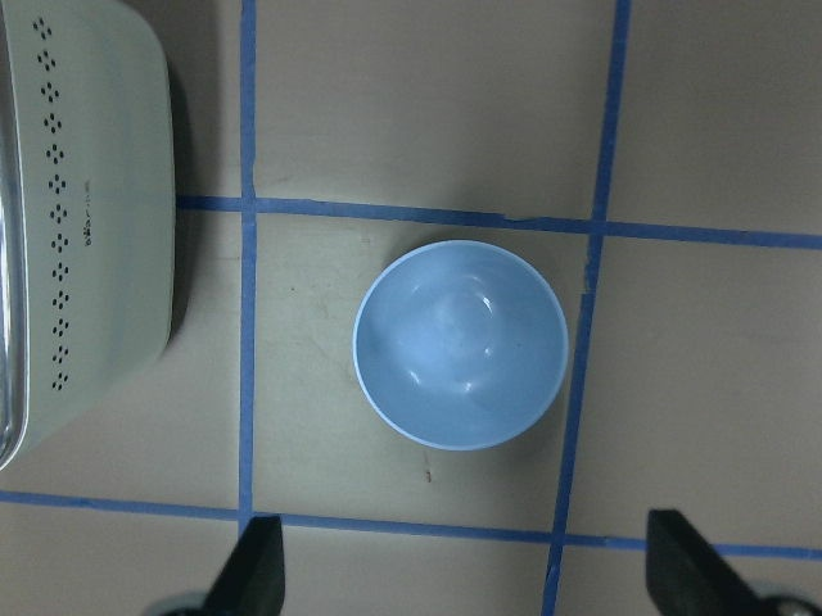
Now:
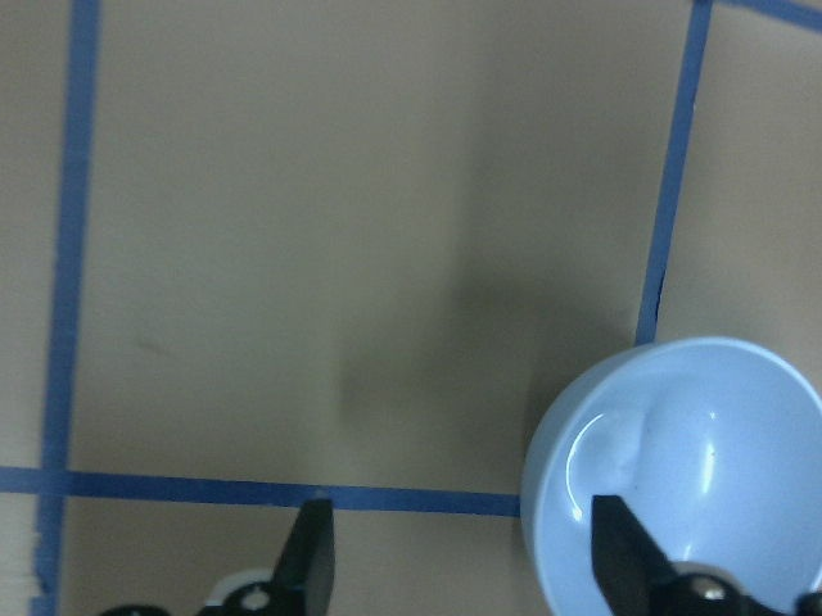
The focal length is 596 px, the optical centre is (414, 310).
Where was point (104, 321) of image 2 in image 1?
[639, 136]
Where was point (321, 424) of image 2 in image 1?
[756, 194]
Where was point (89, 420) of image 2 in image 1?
[628, 193]
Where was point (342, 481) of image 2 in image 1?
[766, 230]
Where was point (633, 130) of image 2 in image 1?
out of view
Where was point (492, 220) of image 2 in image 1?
out of view
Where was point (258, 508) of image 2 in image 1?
[716, 246]
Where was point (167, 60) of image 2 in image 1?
out of view
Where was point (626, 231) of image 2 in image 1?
out of view
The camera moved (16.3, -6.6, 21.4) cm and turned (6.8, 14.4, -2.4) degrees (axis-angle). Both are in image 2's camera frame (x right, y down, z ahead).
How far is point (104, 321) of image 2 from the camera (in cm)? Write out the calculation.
Same point in image 1: (639, 136)
Lens distortion: small
With the camera's turn undone = (639, 136) rotated by (-6.8, -14.4, 2.4) degrees = (481, 224)
Disparity in x = 481 - 104 = 377 px
Pixels from centre = 481 - 414 = 67 px
Depth = (focal length · move right - pixels from centre · move ahead) / disparity = (596 · 16.3 - 67 · 21.4) / 377 = (9714.8 - 1433.8) / 377 = 8281 / 377 = 22.0 cm
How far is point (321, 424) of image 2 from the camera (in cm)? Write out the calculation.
Same point in image 1: (756, 194)
Lens distortion: small
With the camera's turn undone = (756, 194) rotated by (-6.8, -14.4, 2.4) degrees = (578, 284)
Disparity in x = 578 - 321 = 257 px
Pixels from centre = 578 - 414 = 164 px
Depth = (focal length · move right - pixels from centre · move ahead) / disparity = (596 · 16.3 - 164 · 21.4) / 257 = (9714.8 - 3509.6) / 257 = 6205.2 / 257 = 24.1 cm
